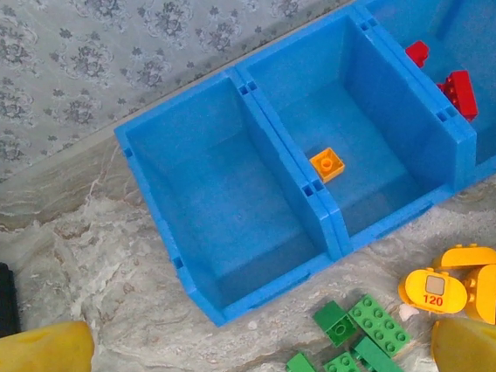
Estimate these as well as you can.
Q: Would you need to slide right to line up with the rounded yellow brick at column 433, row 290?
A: Yes
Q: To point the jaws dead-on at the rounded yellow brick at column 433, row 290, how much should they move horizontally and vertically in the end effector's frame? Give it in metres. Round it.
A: Right: 0.19 m, down: 0.16 m
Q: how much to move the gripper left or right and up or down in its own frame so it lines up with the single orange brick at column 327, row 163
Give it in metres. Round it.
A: Right: 0.09 m, down: 0.06 m
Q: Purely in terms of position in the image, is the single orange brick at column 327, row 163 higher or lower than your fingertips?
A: Higher
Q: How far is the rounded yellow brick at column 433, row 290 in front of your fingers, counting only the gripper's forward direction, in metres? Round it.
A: About 0.23 m
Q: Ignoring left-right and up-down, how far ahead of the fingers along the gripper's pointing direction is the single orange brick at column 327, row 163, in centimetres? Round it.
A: About 35 cm
